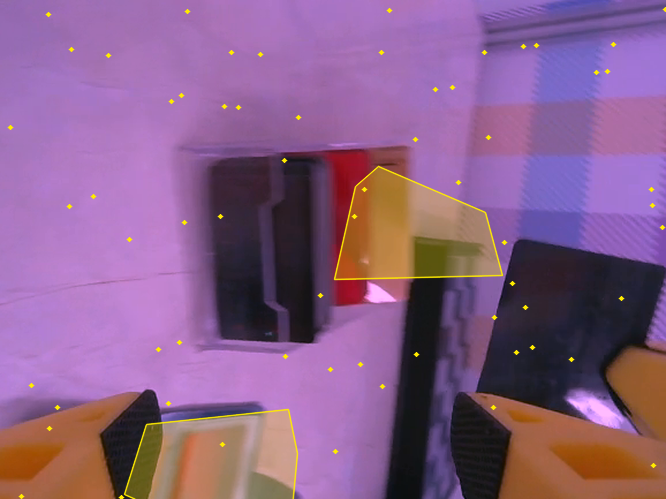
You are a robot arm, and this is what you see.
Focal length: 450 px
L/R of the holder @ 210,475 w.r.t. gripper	left
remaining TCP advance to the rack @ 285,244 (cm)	13
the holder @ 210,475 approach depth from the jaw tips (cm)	10
